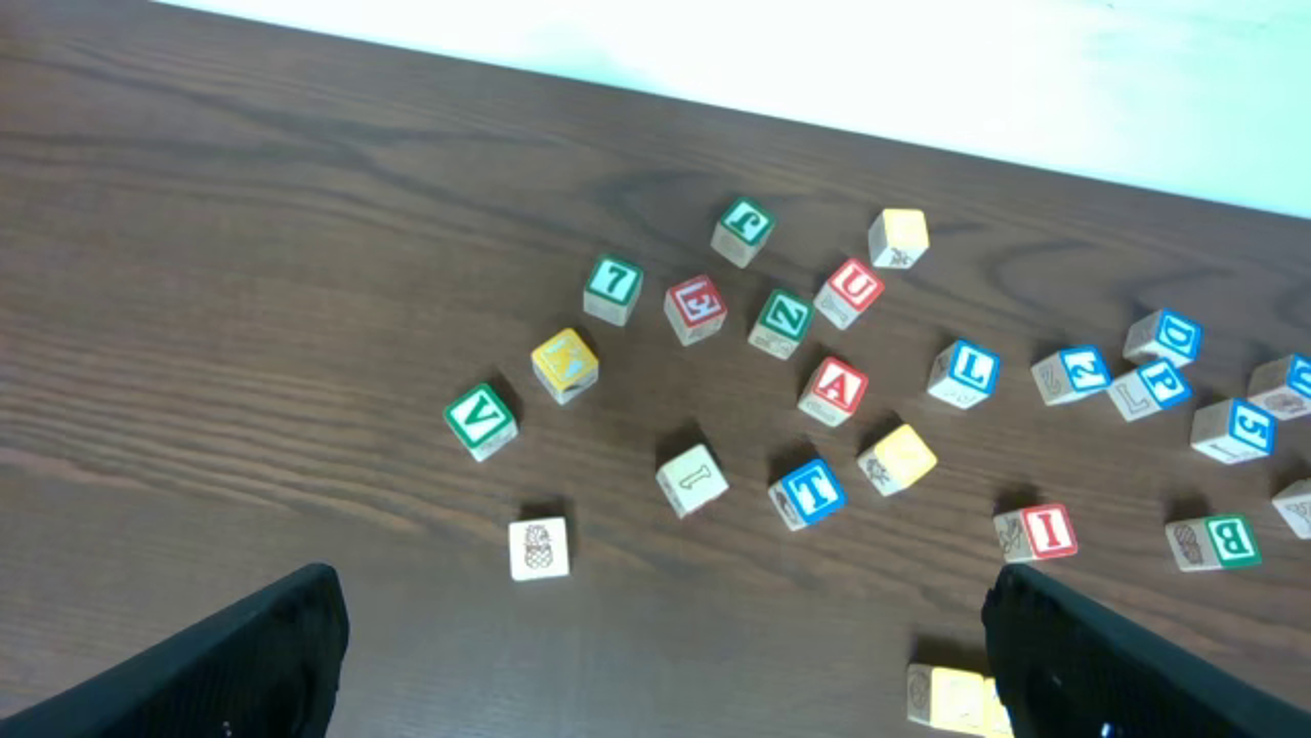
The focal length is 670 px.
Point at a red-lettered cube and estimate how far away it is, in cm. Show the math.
Pixel: (834, 390)
Edge pixels: (820, 418), (848, 366)
Span in pixels = sqrt((848 - 820)**2 + (418 - 366)**2) = 59 px
Physical span ~ 3.7 cm
Depth = focal length * physical span / span in pixels = 670 * 3.7 / 59 = 42.0 cm
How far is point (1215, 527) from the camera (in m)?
0.408
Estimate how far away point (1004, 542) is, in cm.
41.6
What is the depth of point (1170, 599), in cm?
42.1
